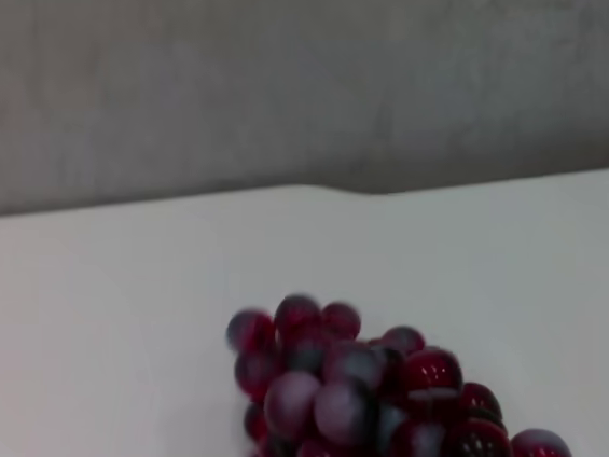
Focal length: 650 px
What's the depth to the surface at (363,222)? 388 millimeters
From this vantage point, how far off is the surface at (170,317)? 325 millimeters
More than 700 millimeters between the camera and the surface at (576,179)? no
